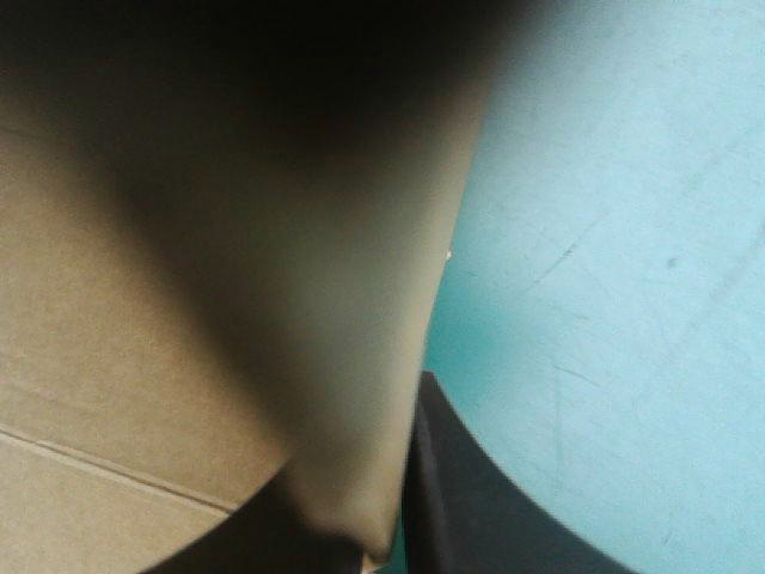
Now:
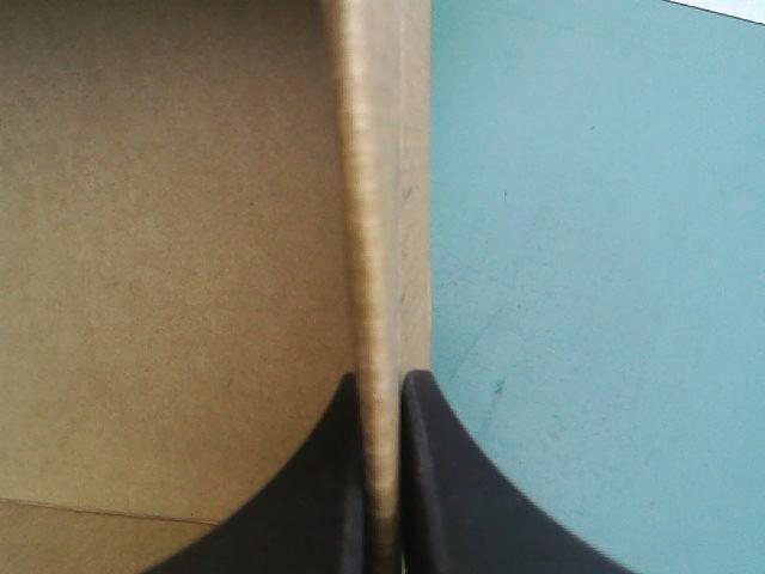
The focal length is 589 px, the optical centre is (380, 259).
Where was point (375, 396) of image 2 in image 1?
moved
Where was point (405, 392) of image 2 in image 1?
on the gripper
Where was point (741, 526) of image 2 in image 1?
out of view
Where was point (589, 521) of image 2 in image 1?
out of view
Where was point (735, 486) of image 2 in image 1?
out of view
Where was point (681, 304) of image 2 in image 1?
out of view
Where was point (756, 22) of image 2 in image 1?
out of view
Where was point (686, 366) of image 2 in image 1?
out of view
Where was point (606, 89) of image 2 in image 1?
out of view
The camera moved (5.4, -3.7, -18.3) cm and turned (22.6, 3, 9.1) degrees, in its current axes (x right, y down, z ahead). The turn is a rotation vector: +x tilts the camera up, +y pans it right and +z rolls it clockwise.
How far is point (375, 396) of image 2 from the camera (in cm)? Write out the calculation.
Match in image 1: it moved, so can't triangulate
Estimated depth ≈ 9.3 cm
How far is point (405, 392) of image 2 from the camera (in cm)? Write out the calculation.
Match in image 1: it moves with the camera, so can't triangulate
Estimated depth ≈ 10.7 cm
